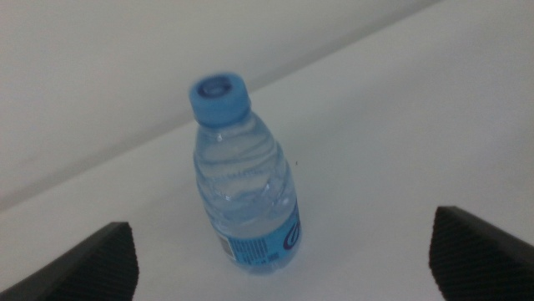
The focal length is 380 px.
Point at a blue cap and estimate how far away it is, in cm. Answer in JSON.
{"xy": [219, 99], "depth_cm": 18.6}
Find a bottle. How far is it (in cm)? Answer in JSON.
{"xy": [245, 185], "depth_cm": 21.7}
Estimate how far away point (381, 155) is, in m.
0.348
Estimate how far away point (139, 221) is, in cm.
34.7
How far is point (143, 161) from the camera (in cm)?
40.2
